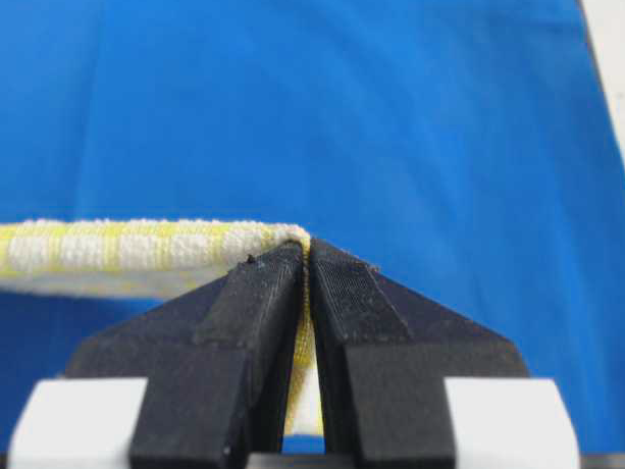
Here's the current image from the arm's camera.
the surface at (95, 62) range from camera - 0.34 m
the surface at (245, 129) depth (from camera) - 0.35 m
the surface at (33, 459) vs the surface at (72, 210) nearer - The surface at (33, 459)
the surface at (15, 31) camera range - 0.33 m
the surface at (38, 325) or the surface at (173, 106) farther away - The surface at (173, 106)
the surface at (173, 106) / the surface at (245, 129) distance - 0.04 m
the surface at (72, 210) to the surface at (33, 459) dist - 0.25 m
